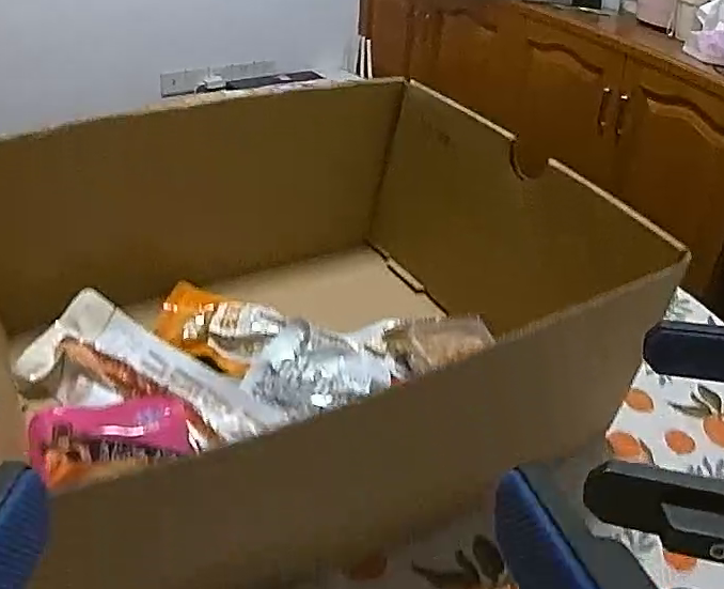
**Tell me the distance from the viewpoint to point (10,424). [cm]**
26.3

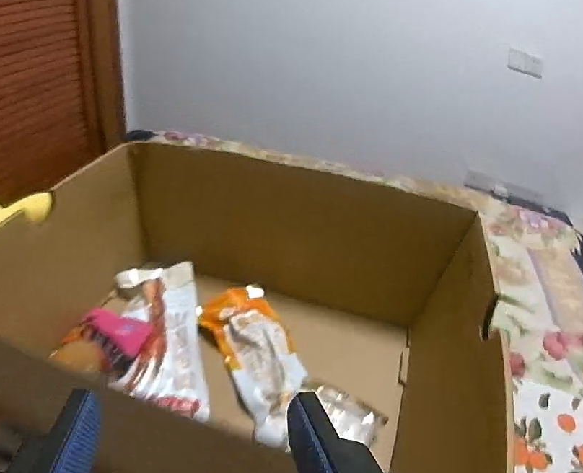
**Tell me the distance from the viewpoint to point (94,86). [cm]**
117.1

